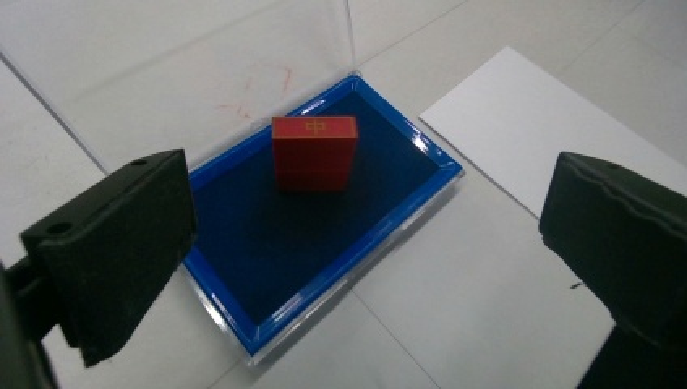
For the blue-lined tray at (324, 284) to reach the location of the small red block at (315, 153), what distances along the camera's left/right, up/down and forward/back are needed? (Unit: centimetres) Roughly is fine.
left by 0 cm, up by 5 cm and back by 1 cm

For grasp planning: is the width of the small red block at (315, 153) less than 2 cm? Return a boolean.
false

